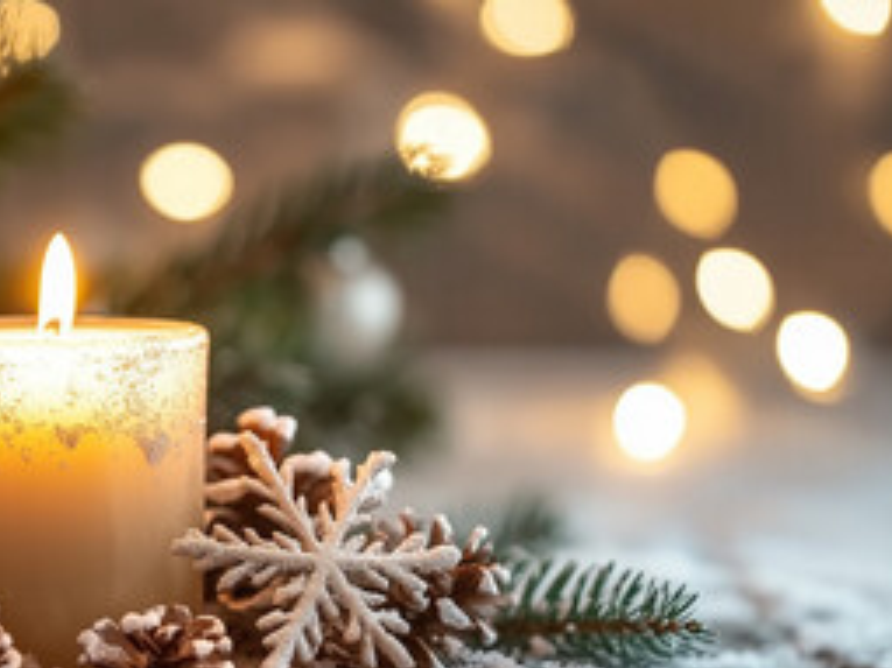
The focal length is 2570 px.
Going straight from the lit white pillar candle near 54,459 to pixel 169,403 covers 1.2 inches.
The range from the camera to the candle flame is 23.7 inches.
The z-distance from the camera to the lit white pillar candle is 22.6 inches.
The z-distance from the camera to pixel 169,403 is 23.1 inches.
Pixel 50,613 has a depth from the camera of 22.8 inches.
